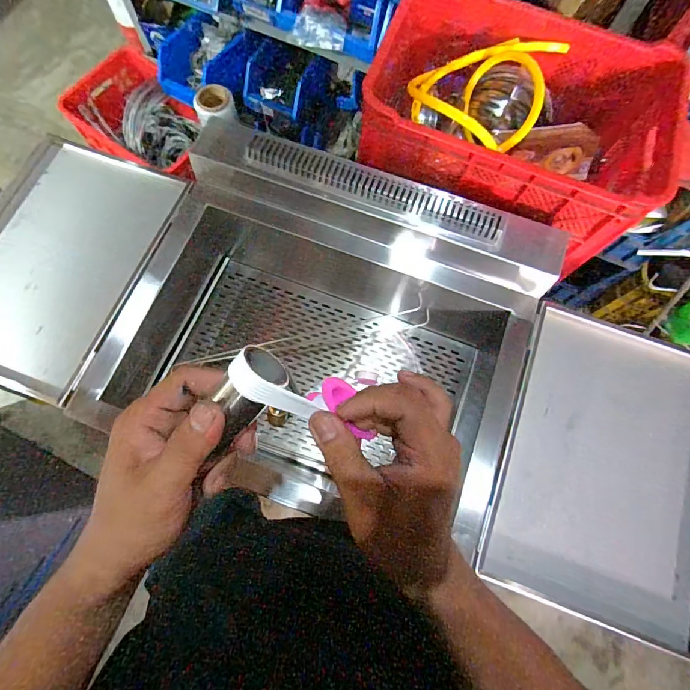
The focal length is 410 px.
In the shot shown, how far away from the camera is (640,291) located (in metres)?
1.333

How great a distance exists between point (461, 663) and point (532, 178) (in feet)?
2.179

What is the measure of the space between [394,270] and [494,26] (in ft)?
1.681

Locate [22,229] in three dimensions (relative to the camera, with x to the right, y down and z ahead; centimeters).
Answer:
(-63.0, -22.6, 79.3)

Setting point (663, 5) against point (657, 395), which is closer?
point (657, 395)

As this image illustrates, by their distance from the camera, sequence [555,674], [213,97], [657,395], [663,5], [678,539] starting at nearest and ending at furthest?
[555,674], [678,539], [657,395], [663,5], [213,97]

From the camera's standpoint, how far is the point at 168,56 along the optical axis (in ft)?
4.578

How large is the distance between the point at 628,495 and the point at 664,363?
0.253 m

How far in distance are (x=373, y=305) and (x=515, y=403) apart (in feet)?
1.196

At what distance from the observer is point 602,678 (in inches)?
47.19

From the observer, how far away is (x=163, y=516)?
0.231m

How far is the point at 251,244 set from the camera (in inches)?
36.92

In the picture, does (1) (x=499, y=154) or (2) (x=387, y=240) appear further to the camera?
(2) (x=387, y=240)

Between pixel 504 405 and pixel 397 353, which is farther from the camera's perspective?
pixel 397 353

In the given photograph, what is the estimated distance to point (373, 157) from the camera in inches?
29.58

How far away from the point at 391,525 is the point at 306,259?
0.759 metres

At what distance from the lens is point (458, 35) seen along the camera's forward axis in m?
0.799

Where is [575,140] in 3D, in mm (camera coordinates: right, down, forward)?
(412, -366, 727)

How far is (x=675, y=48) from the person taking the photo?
719mm

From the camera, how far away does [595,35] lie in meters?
0.780

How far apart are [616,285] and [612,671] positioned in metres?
1.188

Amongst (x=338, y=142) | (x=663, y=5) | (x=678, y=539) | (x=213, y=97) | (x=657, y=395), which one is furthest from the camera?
(x=338, y=142)

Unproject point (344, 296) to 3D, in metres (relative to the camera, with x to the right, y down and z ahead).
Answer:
(-0.002, -0.109, 0.916)
